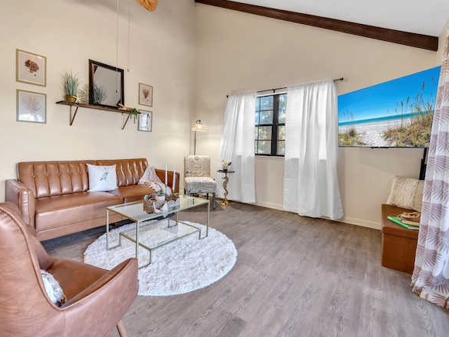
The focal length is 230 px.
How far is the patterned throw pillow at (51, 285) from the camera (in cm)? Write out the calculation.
Endpoints: (42, 269), (60, 306)
Real span: about 16.9 cm
Apparent span = sqrt((60 - 42)^2 + (306 - 269)^2) = 41 px
Distance = focal length * real span / apparent span = 230 * 16.9 / 41 = 94.8 cm
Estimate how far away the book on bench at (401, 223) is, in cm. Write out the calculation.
Endpoints: (387, 216), (417, 229)
Real span: about 32.2 cm
Apparent span = sqrt((417 - 387)^2 + (229 - 216)^2) = 33 px
Distance = focal length * real span / apparent span = 230 * 32.2 / 33 = 224.4 cm
